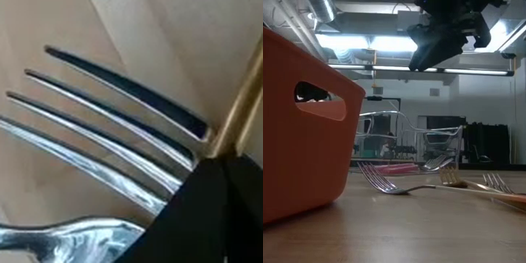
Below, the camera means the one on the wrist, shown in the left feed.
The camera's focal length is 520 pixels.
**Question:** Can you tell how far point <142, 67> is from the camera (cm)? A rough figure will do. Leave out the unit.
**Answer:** 12

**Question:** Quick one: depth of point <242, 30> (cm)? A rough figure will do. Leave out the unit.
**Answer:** 11

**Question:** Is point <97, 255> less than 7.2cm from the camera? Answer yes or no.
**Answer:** no

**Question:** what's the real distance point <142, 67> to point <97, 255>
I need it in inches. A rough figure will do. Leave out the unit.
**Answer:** 2

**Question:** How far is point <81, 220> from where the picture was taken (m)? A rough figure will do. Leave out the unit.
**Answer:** 0.13

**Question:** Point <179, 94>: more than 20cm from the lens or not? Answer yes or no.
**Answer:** no

